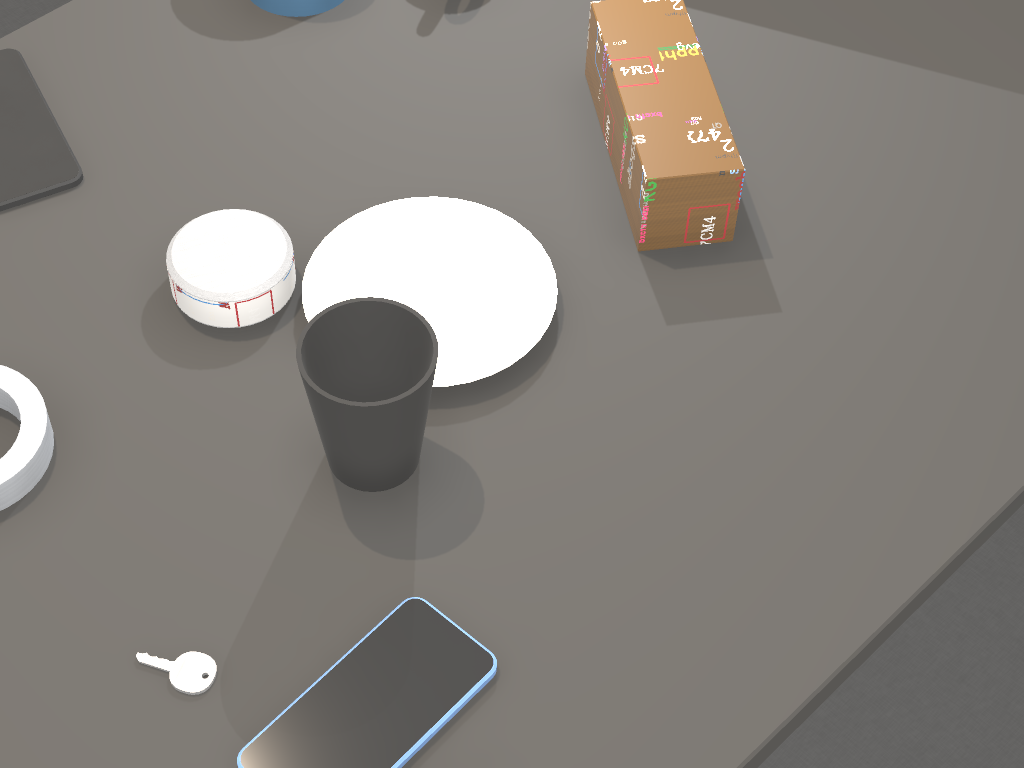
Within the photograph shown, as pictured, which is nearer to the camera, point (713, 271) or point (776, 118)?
point (713, 271)

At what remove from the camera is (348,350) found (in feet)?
3.507

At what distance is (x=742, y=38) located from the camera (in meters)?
1.365

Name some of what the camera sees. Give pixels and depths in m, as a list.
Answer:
- plate [443, 278]: 1.192 m
- box [662, 124]: 1.196 m

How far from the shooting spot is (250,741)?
3.170 feet

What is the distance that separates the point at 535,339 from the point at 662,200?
13.5cm

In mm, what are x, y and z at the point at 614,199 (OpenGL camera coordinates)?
(74, 133, -1249)

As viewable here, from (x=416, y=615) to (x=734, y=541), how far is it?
20.3 centimetres

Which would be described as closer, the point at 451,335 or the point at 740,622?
the point at 740,622

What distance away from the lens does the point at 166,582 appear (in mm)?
1038

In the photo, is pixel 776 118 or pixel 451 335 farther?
pixel 776 118

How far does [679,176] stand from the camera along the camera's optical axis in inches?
45.87

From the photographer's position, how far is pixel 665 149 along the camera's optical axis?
3.873 ft

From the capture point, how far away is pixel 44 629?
3.332 ft

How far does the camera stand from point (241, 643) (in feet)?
3.323

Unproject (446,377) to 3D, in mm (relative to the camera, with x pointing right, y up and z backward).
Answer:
(-43, 4, -1123)

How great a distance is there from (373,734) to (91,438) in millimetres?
284

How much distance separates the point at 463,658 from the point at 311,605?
0.100 m
